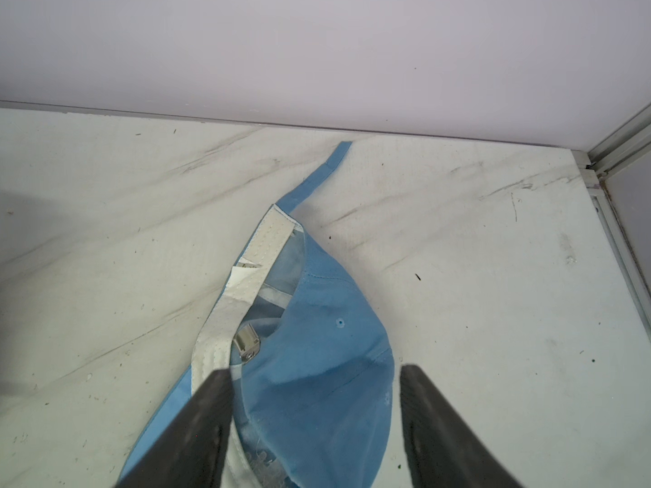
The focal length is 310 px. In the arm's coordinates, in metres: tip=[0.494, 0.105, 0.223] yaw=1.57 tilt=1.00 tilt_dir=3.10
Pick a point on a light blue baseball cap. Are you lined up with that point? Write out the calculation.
Light blue baseball cap: at (322, 367)
Spot straight below the gripper: (302, 396)
Offset right in the image ≈ 0.014 m
Offset up in the image ≈ 0.017 m
Image right, in the arm's axes = (cos(yaw), sin(yaw)) = (cos(1.57), sin(1.57)) = (0.001, 1.000)
Image up, in the arm's axes = (-sin(yaw), cos(yaw)) = (-1.000, 0.001)
Move = offset right × image right + offset up × image up = 0.014 × (0.001, 1.000) + 0.017 × (-1.000, 0.001) = (-0.017, 0.014) m
Goal = tip + move = (0.494, 0.105) + (-0.017, 0.014) = (0.477, 0.119) m
Distance to move = √((-0.017)² + 0.014²) = 0.022 m
Lined up (within 0.02 m)? 0.022 ≥ 0.02, so no
